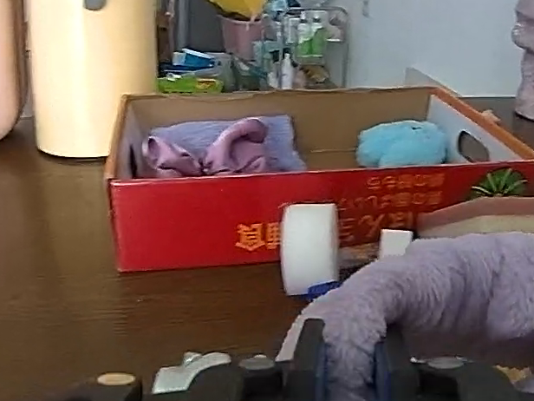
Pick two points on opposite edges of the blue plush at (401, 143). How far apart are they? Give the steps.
Real size ≈ 9.5 cm
Edge pixels: (357, 146), (451, 141)
Size in the image = √((451 − 357)² + (146 − 141)²) = 94 px
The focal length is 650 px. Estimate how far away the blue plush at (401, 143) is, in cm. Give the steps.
Depth = focal length × real size ÷ size in the image = 650 × 9.5 ÷ 94 = 65.7 cm
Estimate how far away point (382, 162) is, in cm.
62.6
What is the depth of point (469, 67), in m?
1.554
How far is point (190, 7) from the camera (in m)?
3.153
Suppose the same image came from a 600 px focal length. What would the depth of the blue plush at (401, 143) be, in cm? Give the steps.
Depth = focal length × real size ÷ size in the image = 600 × 9.5 ÷ 94 = 60.6 cm
